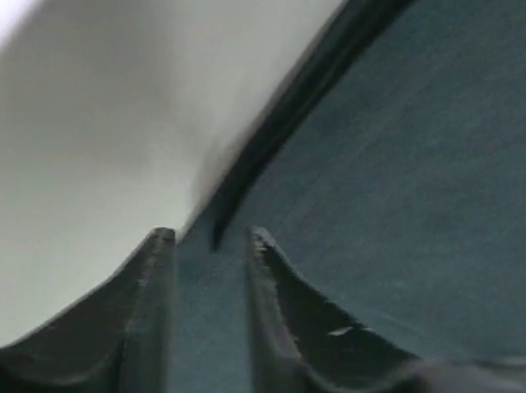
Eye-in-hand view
After going 0.066 meters forward, am I still short of the cloth at pixel (x=488, y=190)?
No.
Should the hand be moved left or right to match up with the cloth at pixel (x=488, y=190)?
Right.
